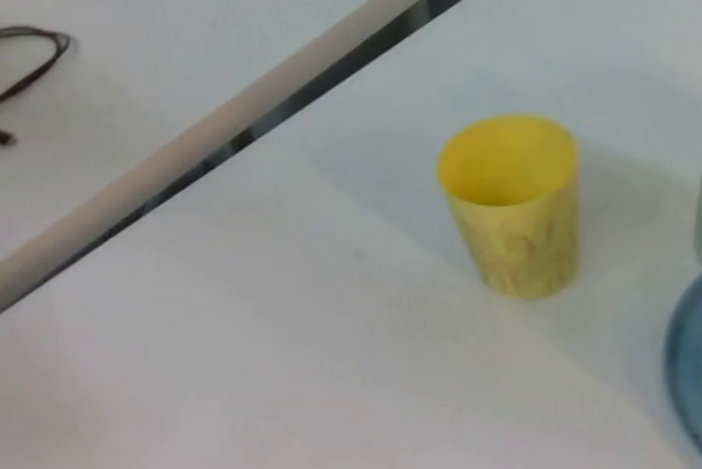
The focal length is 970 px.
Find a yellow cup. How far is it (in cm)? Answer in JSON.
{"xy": [507, 170], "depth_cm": 54.7}
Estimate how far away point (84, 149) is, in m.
0.756
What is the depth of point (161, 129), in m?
0.756
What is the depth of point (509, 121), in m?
0.533
